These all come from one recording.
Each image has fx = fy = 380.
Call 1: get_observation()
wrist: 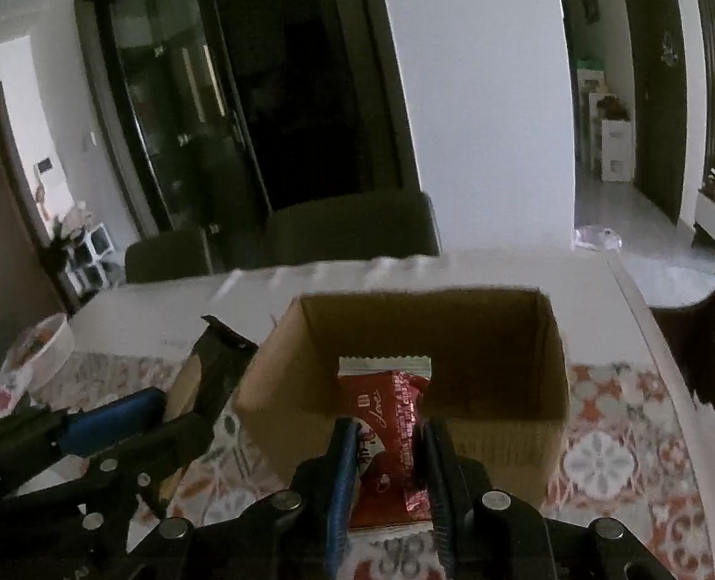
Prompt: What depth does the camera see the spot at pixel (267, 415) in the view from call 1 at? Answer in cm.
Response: 24.5 cm

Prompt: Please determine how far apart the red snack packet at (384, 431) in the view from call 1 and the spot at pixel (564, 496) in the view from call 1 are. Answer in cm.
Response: 27.5 cm

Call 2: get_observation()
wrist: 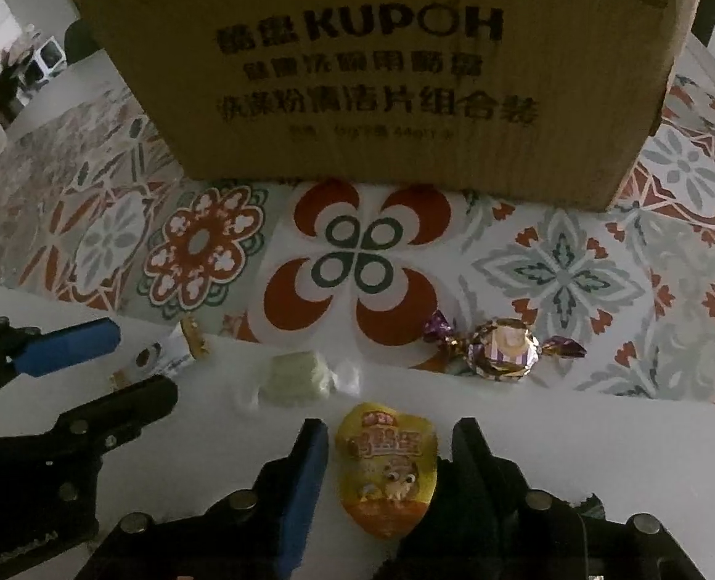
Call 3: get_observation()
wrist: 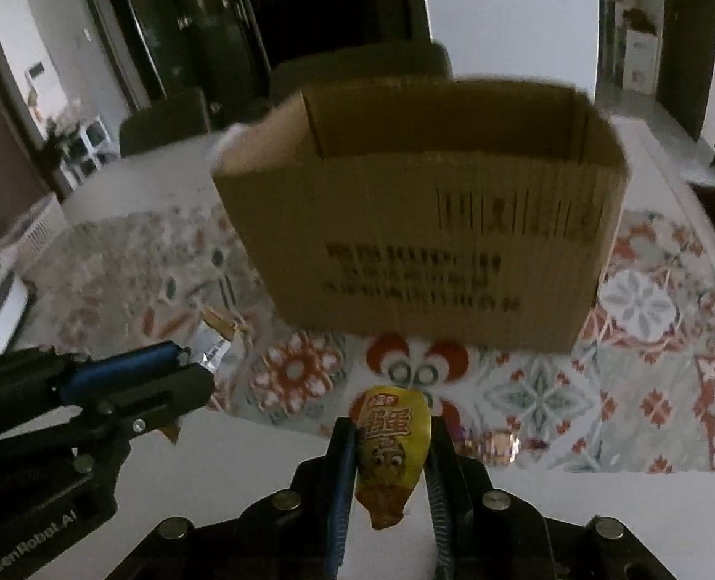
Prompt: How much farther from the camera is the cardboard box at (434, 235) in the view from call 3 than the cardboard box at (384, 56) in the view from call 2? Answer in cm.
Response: 8.2 cm

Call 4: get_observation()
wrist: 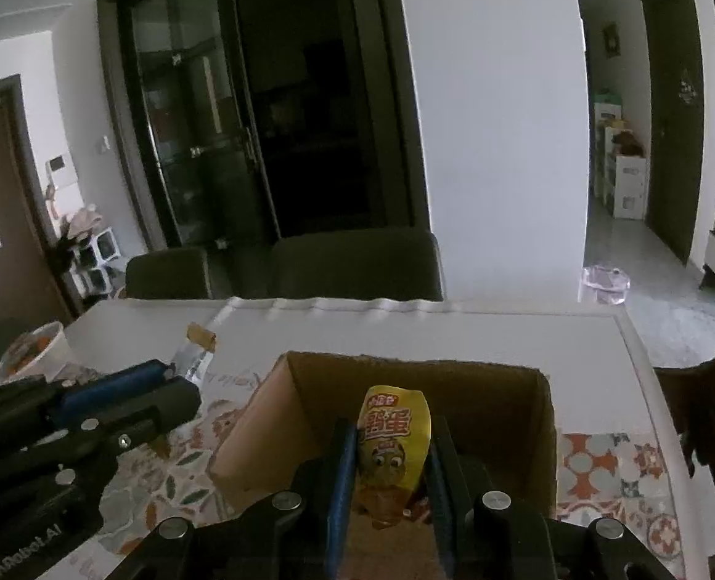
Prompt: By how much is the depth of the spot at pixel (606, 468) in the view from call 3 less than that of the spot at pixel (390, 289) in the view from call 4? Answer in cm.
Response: 54.5 cm

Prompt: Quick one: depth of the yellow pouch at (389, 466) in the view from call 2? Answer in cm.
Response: 10.8 cm

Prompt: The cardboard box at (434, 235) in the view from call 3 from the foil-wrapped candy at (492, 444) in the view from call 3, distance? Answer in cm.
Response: 12.5 cm

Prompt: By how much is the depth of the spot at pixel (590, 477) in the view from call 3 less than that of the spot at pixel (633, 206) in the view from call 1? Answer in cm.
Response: 217.2 cm

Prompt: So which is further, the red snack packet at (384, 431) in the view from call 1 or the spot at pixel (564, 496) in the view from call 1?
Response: The spot at pixel (564, 496) in the view from call 1

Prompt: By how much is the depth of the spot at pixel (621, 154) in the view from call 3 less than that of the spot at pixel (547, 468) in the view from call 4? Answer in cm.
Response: 5.6 cm

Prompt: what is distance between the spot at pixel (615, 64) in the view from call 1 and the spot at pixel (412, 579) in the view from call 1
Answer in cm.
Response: 401.3 cm

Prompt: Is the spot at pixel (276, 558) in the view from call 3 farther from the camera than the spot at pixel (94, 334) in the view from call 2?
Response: No

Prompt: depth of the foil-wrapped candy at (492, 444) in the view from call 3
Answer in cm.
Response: 19.8 cm

